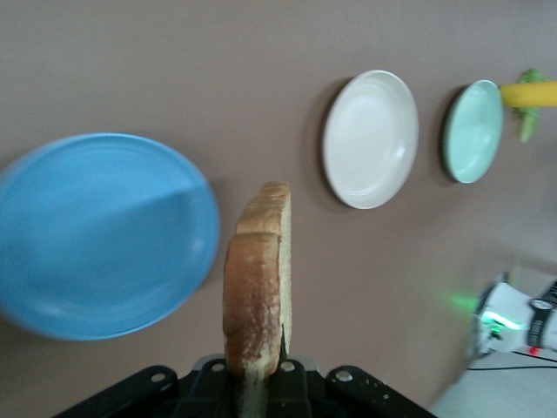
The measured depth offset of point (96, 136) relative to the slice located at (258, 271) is eighteen centimetres.
